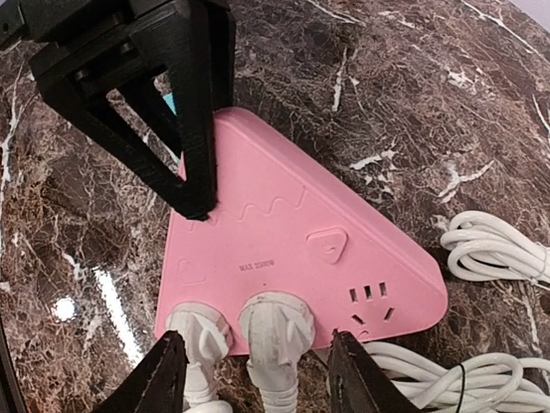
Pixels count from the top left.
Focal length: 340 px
* **Vertical end effector aim correction toward the pink adapter (wrist cam):** Up.
* **lateral correction for the white plug at pixel (276, 320):** 0.7 centimetres to the right.
* **fingertip-to-pink adapter lateral offset:** 1.1 centimetres to the right.
